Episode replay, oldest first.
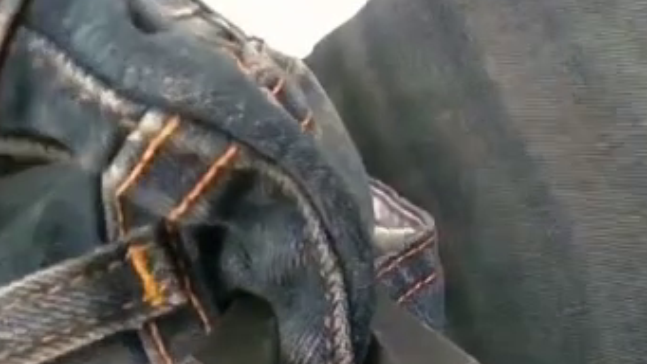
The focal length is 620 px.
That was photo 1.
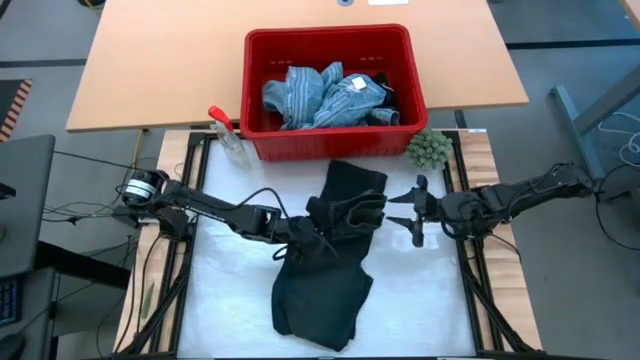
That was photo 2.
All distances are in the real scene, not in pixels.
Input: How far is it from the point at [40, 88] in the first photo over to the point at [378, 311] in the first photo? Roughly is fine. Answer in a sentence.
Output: My estimate is 6 cm.
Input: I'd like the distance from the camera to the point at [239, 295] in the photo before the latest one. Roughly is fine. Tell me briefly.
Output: Approximately 9 cm.
